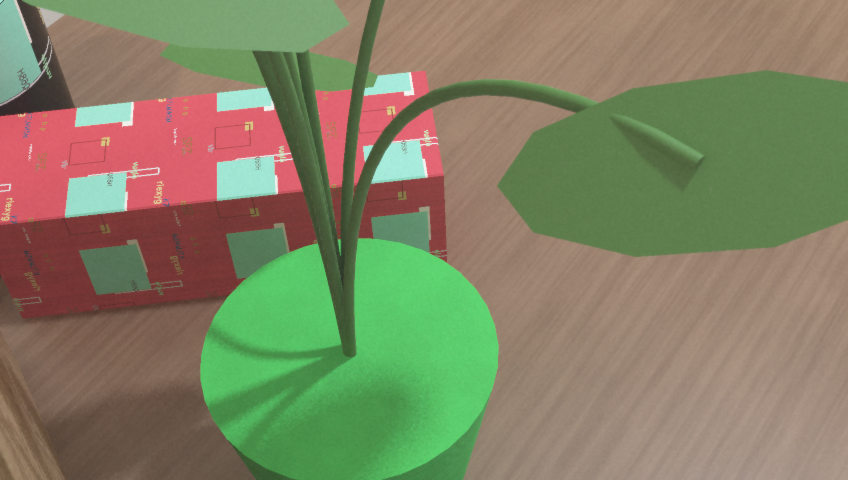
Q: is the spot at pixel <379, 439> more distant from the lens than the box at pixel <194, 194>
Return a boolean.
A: False
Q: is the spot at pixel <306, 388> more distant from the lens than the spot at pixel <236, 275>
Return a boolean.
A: False
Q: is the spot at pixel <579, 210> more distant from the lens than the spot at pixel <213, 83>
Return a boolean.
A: False
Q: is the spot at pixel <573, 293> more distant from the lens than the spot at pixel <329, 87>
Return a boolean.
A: True
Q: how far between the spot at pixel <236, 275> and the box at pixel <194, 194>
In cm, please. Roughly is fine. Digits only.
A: 6
